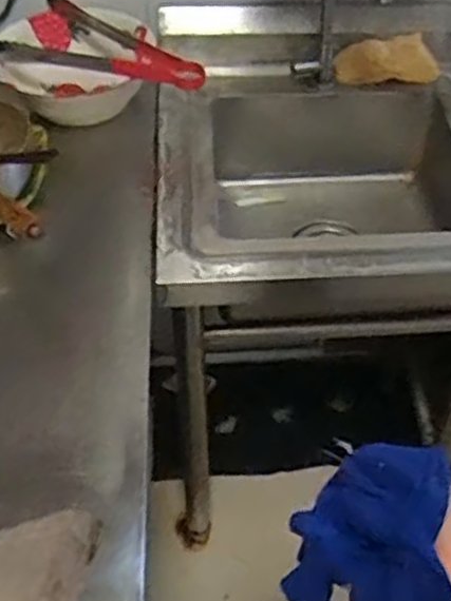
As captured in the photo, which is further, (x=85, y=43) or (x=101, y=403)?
(x=85, y=43)

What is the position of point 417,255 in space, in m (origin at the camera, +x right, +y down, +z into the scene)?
(0.229, -0.053, 0.917)

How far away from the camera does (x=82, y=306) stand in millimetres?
909

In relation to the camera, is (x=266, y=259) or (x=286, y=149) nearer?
(x=266, y=259)

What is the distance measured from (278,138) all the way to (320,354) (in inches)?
21.54

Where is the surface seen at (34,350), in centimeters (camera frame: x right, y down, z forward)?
(-20.8, 5.3, 88.2)

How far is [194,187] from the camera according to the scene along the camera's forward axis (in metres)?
1.014

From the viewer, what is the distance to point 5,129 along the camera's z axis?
97.2cm

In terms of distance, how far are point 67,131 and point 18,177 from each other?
13.8cm

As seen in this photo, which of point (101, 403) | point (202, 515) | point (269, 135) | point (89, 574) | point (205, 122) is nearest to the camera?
point (89, 574)

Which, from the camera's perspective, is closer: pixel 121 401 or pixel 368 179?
pixel 121 401

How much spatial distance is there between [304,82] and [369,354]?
633mm

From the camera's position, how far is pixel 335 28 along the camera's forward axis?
116.9 centimetres

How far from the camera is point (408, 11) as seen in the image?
1.151 metres

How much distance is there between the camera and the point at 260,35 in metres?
1.153

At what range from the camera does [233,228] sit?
1.251m

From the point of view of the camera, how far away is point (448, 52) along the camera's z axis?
3.780 ft

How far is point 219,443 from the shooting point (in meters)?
1.622

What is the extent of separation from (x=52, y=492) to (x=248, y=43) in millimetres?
735

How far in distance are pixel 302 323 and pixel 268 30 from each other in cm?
45.0

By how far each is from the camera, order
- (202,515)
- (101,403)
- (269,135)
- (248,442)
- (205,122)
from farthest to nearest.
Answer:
1. (248,442)
2. (202,515)
3. (269,135)
4. (205,122)
5. (101,403)

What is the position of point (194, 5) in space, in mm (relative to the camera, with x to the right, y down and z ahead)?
(-47, -443, 1142)

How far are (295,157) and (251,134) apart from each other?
0.081 m
